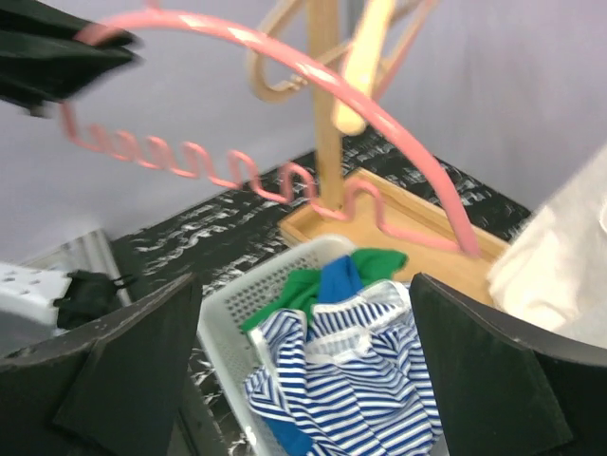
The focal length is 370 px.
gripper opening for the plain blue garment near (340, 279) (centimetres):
6
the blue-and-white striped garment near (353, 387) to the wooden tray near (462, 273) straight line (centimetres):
35
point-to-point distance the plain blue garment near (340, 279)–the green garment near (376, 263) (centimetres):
6
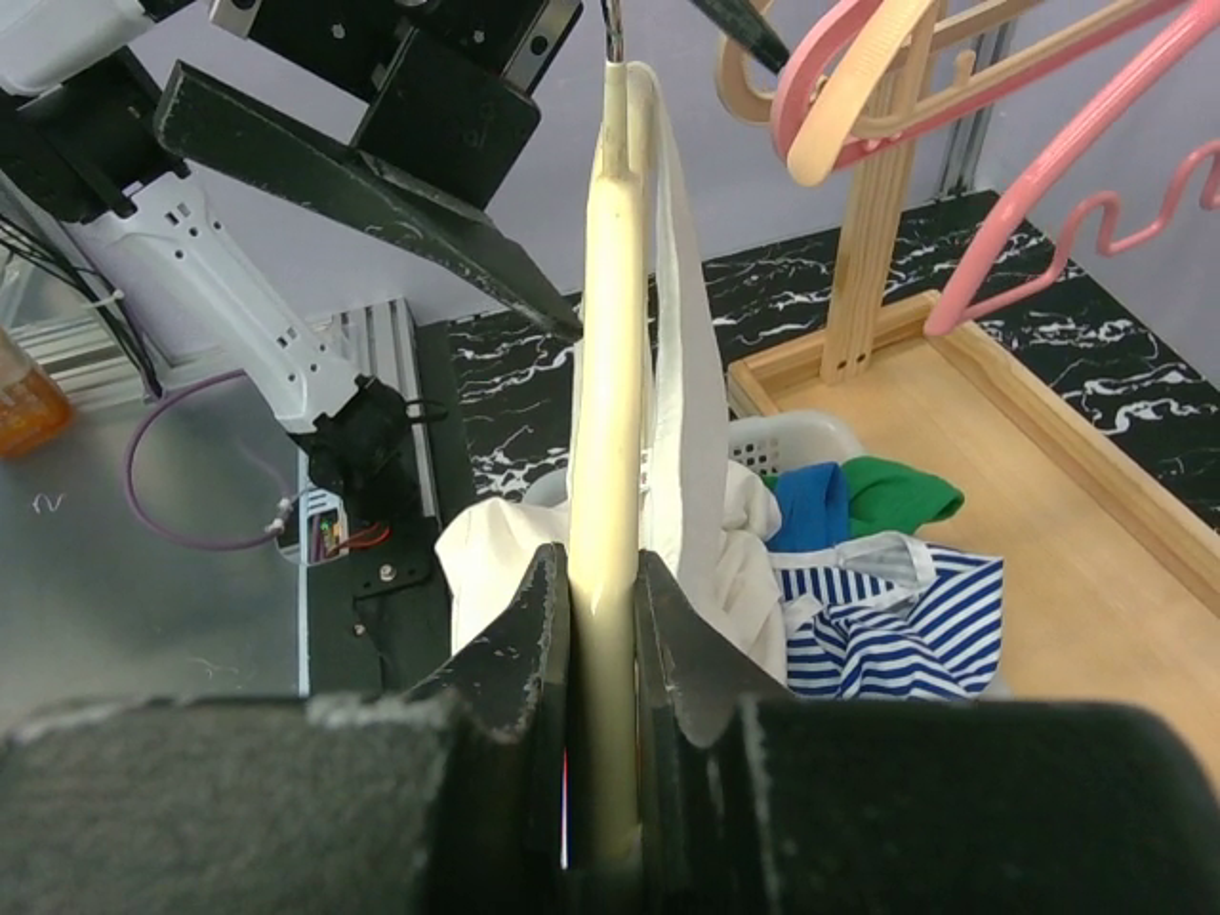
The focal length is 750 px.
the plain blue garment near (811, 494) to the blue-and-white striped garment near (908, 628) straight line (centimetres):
13
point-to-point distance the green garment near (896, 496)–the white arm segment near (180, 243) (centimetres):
51
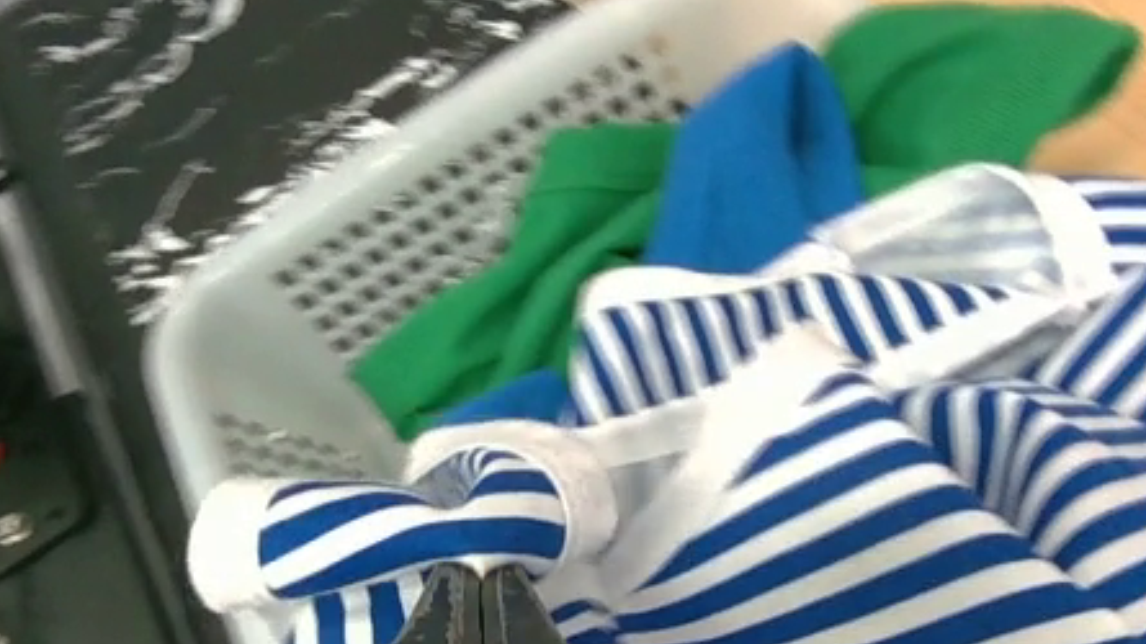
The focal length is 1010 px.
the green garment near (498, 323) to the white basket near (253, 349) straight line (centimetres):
9
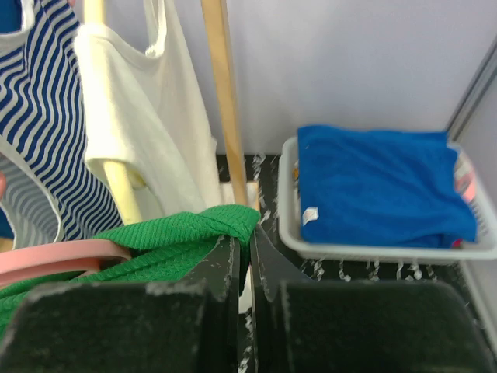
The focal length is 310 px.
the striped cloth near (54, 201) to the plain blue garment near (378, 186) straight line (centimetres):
48
